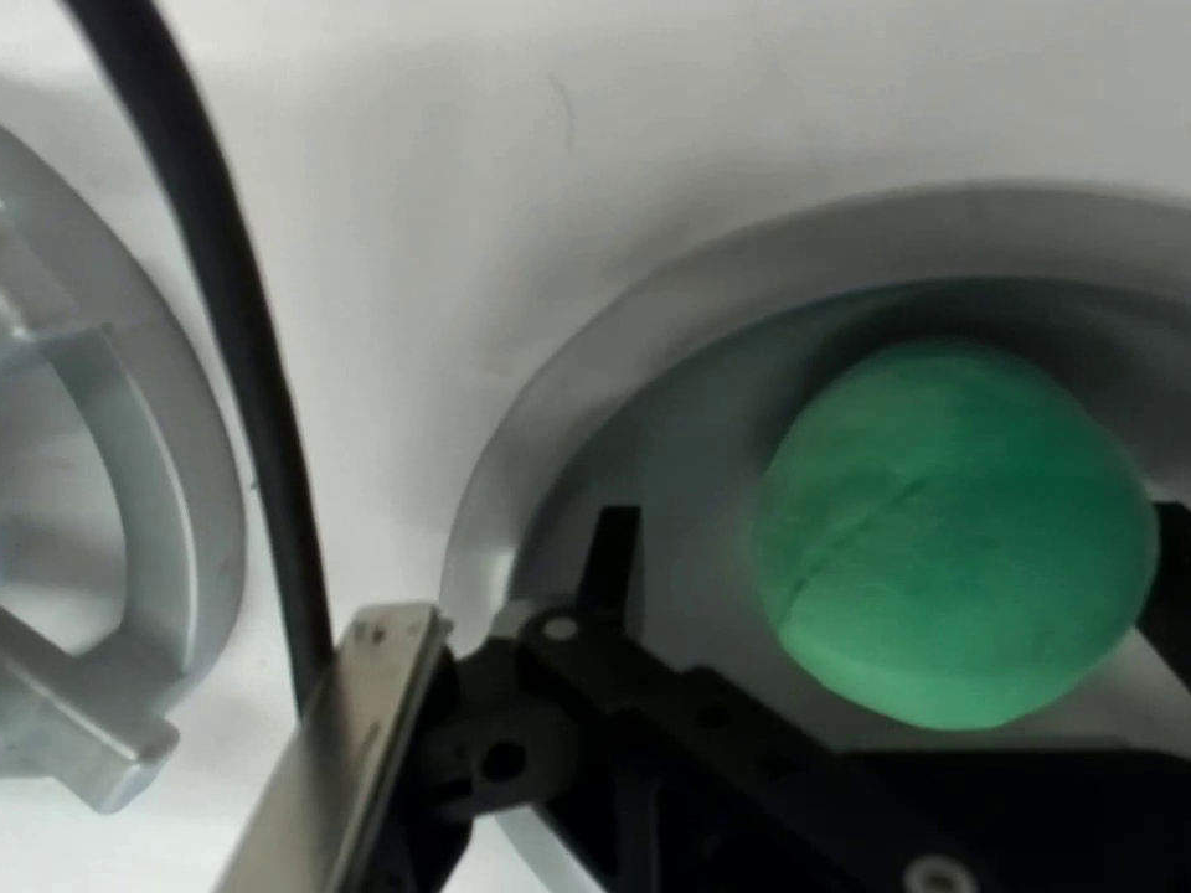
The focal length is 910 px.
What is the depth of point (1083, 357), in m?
0.12
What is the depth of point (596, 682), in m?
0.10
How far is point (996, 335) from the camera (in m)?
0.12
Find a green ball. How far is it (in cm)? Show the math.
Position in the image: (955, 519)
Edge pixels: (810, 404), (1084, 678)
Size in the image = sqrt((1084 - 810)^2 + (678 - 404)^2) = 387 px
True size ≈ 5.0 cm
Distance = focal length * true size / size in the image = 910 * 5.0 / 387 = 11.8 cm
